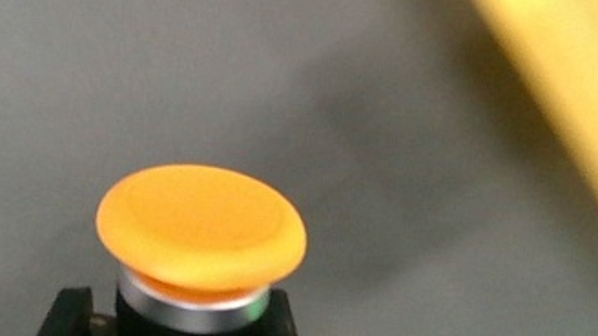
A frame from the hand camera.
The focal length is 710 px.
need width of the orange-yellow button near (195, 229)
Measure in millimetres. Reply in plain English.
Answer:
In reality, the orange-yellow button near (195, 229) is 37 millimeters wide.
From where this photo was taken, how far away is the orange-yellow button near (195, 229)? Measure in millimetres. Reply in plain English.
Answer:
The orange-yellow button near (195, 229) has a depth from the camera of 123 millimeters.
